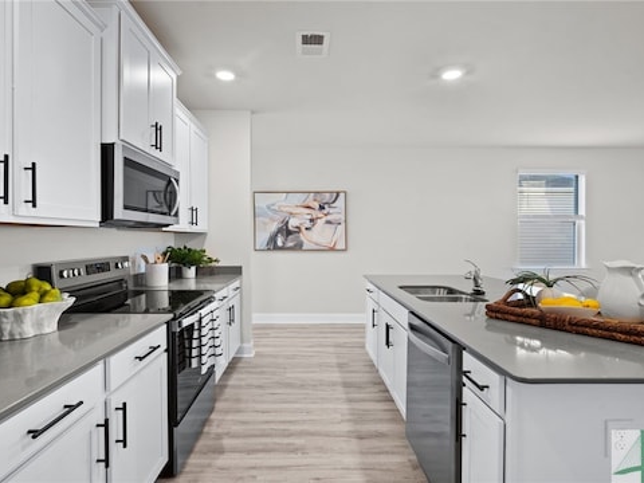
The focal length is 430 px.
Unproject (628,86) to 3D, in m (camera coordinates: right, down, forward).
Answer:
(2.52, -1.28, 3.64)

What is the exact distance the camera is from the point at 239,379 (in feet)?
11.6

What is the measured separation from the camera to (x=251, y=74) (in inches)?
128

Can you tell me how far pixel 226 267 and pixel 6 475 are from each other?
10.4ft

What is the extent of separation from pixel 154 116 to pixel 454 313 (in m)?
1.93

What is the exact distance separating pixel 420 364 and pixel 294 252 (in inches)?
161

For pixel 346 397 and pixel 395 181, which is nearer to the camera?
pixel 346 397

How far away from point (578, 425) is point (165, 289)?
2534 millimetres

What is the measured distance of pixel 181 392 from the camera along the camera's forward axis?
6.91 ft

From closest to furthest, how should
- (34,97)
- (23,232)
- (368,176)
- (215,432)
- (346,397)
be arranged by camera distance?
(34,97)
(23,232)
(215,432)
(346,397)
(368,176)

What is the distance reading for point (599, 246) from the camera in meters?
6.26

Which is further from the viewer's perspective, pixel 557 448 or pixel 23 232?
pixel 23 232

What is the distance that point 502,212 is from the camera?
618cm

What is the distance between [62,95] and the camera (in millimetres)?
1594

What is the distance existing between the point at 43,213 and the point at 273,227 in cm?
454

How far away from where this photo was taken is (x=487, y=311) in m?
1.90

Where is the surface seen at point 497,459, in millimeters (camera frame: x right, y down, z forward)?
(500, 625, 1255)

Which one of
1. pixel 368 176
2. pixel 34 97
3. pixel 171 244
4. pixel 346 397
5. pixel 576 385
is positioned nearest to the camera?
pixel 576 385

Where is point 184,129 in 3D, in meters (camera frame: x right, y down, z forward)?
(-1.09, -0.88, 3.37)

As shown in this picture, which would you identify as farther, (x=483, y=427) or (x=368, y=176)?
(x=368, y=176)

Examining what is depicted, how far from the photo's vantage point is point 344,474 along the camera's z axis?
2.16 meters

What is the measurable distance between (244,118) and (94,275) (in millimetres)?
2260

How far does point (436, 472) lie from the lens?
1830 mm
